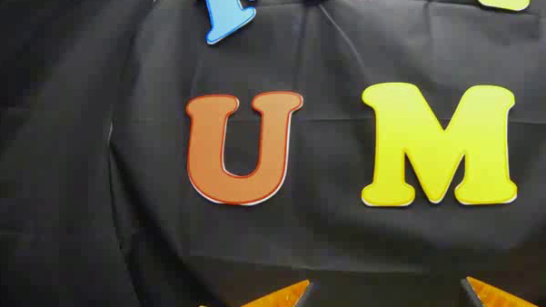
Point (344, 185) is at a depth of 0.59 metres.
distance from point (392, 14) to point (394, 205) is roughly 0.53 metres
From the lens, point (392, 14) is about 0.61 metres away.
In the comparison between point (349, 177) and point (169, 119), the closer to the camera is point (349, 177).
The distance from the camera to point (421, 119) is 0.54 metres.
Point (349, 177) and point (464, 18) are 0.54 metres apart.
